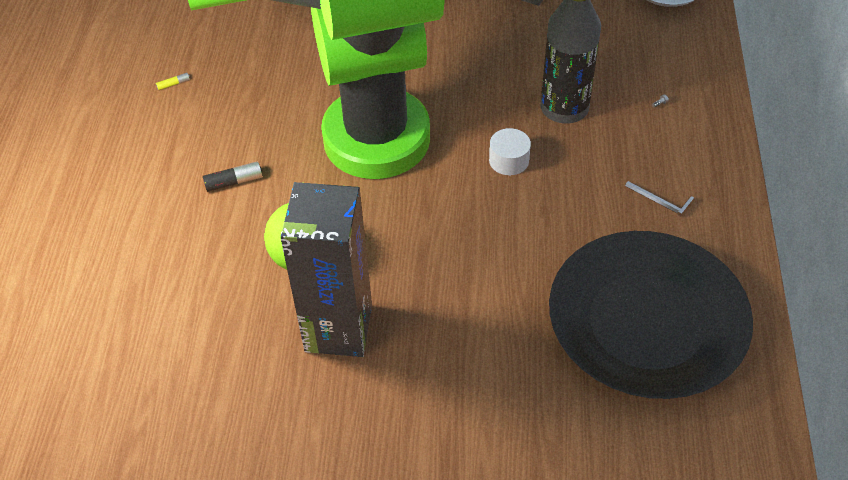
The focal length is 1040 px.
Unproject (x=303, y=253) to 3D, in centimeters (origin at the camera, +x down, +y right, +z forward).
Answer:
(1.3, -11.5, 99.1)

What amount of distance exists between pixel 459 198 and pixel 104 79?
52.2cm

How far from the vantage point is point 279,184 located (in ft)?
4.218

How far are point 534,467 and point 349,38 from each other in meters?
0.489

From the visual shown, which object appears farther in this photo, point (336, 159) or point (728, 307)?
point (336, 159)

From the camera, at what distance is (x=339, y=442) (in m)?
1.070

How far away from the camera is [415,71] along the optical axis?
1.404m

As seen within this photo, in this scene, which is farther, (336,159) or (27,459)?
(336,159)

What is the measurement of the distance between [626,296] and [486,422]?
0.223m

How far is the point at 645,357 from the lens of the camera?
1.119m

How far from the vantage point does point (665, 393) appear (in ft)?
3.517

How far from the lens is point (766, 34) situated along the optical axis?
1910 millimetres

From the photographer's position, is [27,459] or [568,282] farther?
[568,282]

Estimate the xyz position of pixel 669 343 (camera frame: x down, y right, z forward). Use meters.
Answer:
(0.112, 0.266, 1.129)

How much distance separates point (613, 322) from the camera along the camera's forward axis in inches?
45.17

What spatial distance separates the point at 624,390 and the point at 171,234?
1.830 ft

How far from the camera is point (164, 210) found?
4.147 feet
